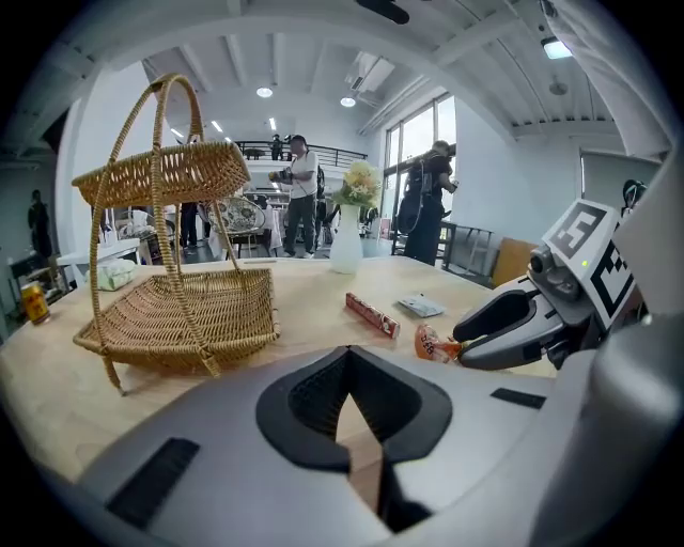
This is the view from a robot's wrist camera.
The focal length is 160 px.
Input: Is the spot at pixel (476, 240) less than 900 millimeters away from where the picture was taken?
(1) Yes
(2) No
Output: 2
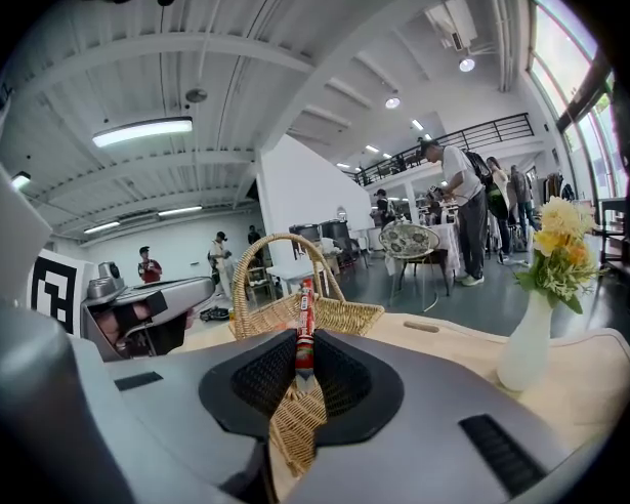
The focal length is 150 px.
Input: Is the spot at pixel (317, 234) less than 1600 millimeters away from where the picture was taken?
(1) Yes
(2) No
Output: 2
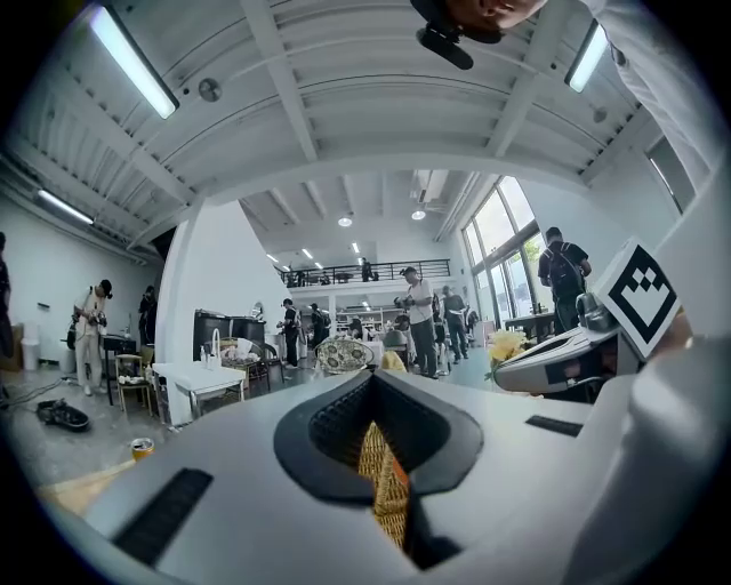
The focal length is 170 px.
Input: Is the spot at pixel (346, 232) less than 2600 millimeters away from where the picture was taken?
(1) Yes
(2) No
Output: 2
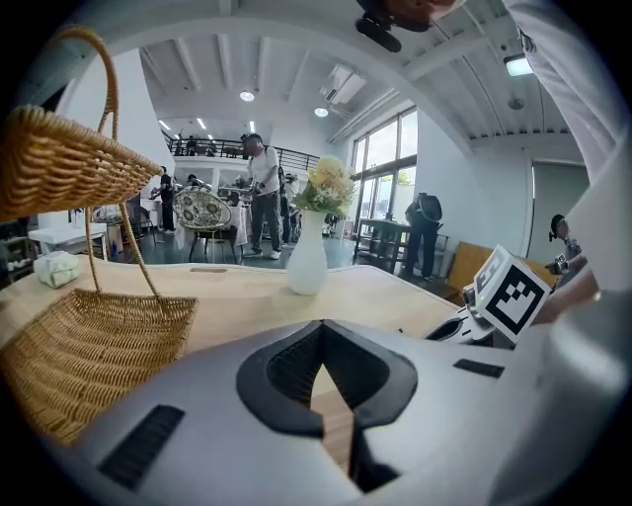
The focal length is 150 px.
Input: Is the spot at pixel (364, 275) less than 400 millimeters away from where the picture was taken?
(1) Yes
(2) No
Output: 2
